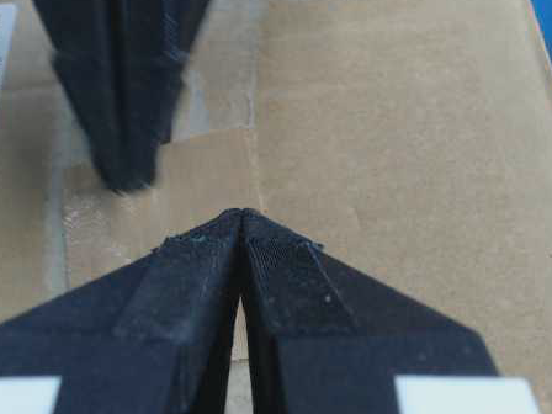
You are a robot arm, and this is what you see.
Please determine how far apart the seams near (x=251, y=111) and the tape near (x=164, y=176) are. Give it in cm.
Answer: 2.8 cm
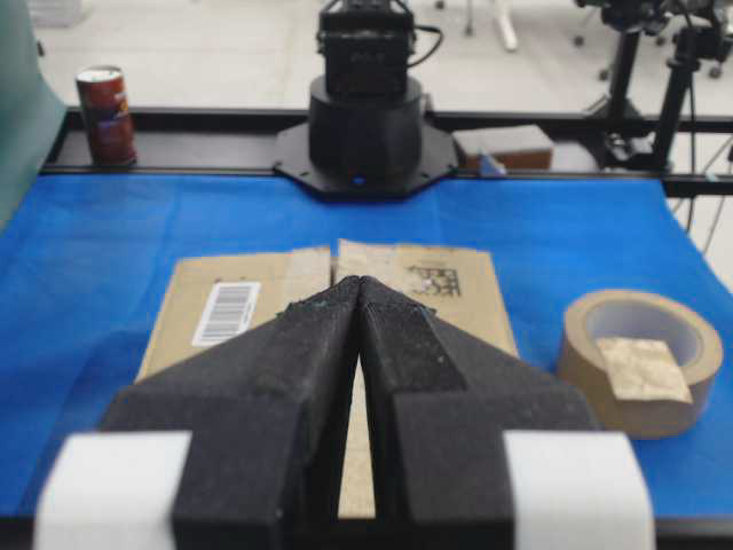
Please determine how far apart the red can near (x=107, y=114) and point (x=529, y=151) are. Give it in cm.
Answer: 49.6 cm
